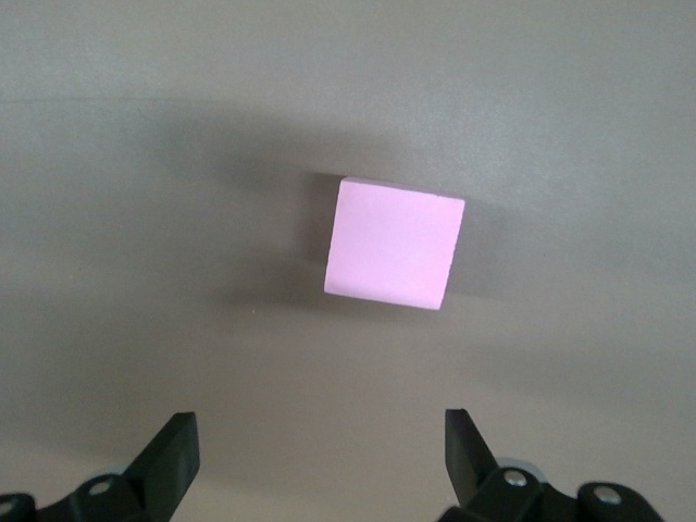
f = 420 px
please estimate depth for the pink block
213 mm.
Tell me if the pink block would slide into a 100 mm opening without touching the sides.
Yes.
